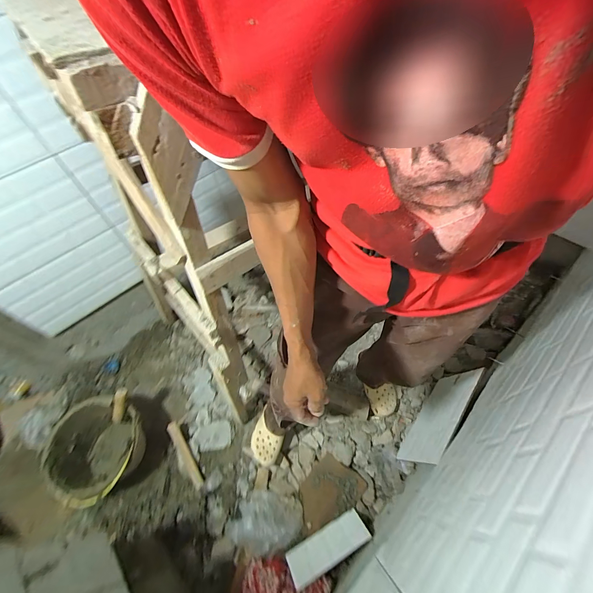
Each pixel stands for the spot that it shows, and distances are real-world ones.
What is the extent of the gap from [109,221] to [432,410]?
132.5 cm

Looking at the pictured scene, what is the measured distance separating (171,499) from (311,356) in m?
0.984

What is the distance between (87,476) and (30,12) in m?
1.335

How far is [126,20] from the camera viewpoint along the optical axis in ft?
0.581

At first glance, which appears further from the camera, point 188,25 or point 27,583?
point 27,583

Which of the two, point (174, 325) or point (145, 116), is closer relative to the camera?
point (145, 116)

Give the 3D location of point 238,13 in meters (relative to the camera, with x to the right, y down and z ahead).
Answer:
(-0.031, -0.151, 0.156)

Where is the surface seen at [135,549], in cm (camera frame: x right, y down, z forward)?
(-43.5, 68.1, 78.7)

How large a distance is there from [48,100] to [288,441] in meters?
1.281

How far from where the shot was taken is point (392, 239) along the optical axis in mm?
314

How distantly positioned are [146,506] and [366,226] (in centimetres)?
125.2

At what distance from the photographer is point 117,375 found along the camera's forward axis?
1.339 m

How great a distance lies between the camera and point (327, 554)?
895 mm

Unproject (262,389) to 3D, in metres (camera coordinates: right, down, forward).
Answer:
(-0.146, 0.405, 1.274)

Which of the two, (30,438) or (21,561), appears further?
(30,438)

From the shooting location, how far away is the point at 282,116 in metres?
0.203

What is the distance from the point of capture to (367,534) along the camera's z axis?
0.919m

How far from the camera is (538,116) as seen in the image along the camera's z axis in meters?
0.141

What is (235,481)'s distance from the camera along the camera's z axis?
108.3cm

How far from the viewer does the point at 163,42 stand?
0.184 metres

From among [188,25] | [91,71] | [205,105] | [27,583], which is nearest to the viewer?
[188,25]

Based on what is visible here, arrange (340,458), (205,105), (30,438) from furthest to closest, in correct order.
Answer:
(30,438)
(340,458)
(205,105)

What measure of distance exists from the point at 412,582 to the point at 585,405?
342 mm
